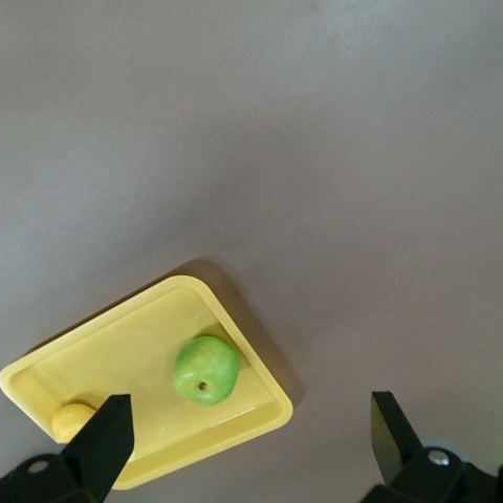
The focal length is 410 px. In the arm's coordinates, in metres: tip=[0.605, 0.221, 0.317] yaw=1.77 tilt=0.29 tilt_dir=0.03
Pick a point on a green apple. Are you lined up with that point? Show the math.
Green apple: pixel (208, 364)
Spot straight below the gripper: (280, 194)
Error right in the picture: about -0.085 m
Error up in the picture: about -0.191 m
Picture right, in the arm's axes = (cos(yaw), sin(yaw)) = (cos(1.77), sin(1.77)) = (-0.198, 0.980)
Picture up, in the arm's axes = (-sin(yaw), cos(yaw)) = (-0.980, -0.198)
Move = error right * picture right + error up * picture up = -0.085 * (-0.198, 0.980) + (-0.191) * (-0.980, -0.198) = (0.204, -0.045) m
Target = tip + move = (0.605, 0.221) + (0.204, -0.045) = (0.809, 0.176) m
Distance to move = sqrt(0.204^2 + (-0.045)^2) = 0.209 m
Lined up (within 0.02 m)? 0.209 >= 0.02, so no
